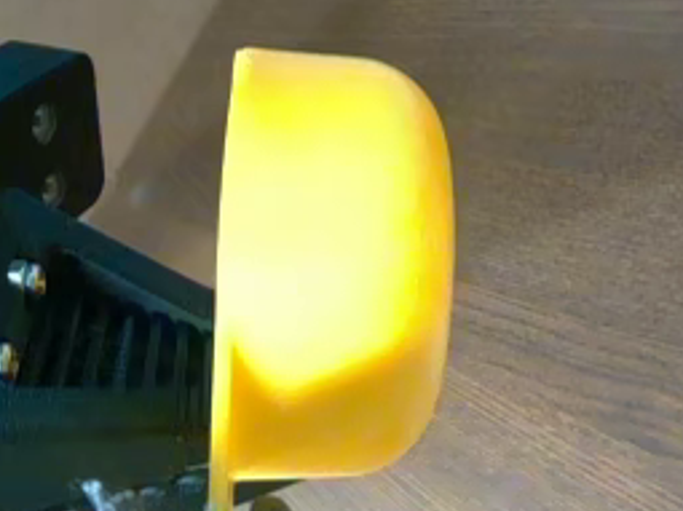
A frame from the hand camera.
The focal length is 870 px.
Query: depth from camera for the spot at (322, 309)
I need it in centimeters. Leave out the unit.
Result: 9.5
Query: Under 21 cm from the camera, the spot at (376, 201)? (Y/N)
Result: Y
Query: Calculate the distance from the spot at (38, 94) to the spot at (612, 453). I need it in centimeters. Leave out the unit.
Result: 24.2
